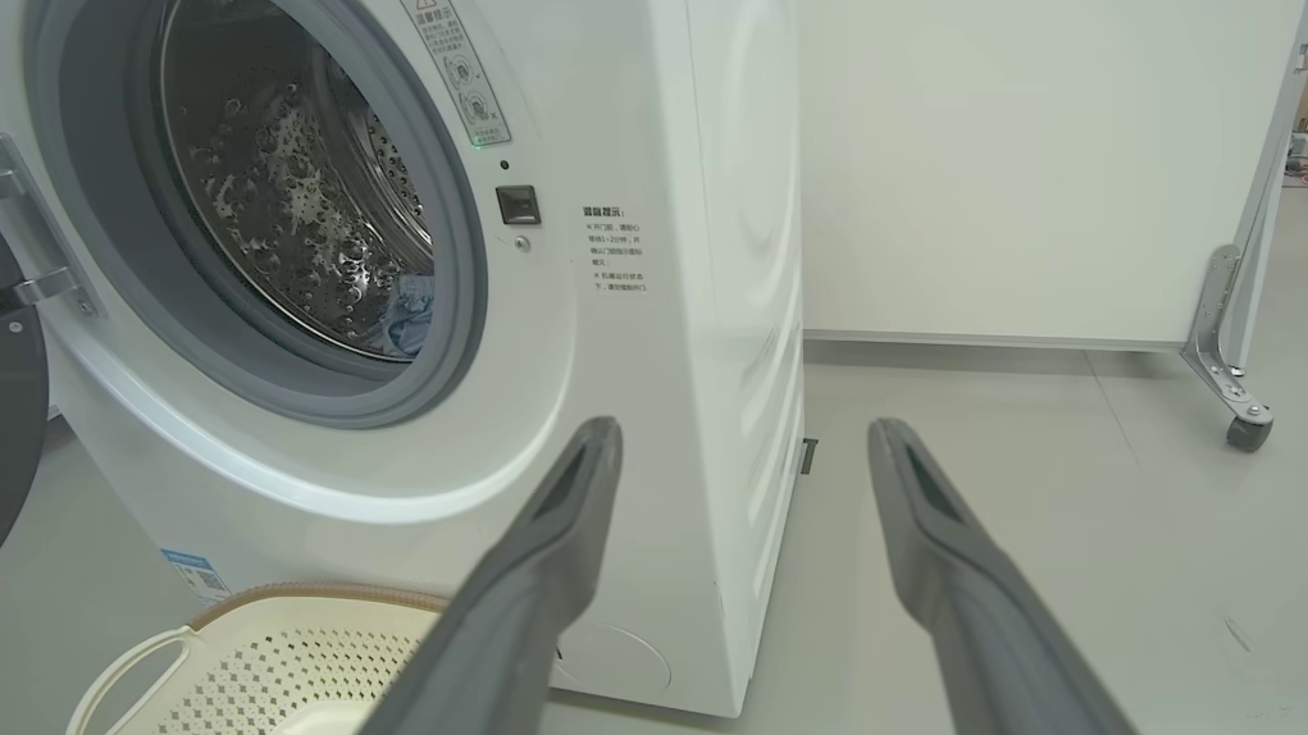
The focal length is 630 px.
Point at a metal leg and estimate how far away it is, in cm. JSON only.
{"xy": [1202, 352], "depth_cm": 84.4}
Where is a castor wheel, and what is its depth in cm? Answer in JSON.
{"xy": [1248, 433], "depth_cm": 74.0}
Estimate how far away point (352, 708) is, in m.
0.550
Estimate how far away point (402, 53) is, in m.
0.297
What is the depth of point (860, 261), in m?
0.909
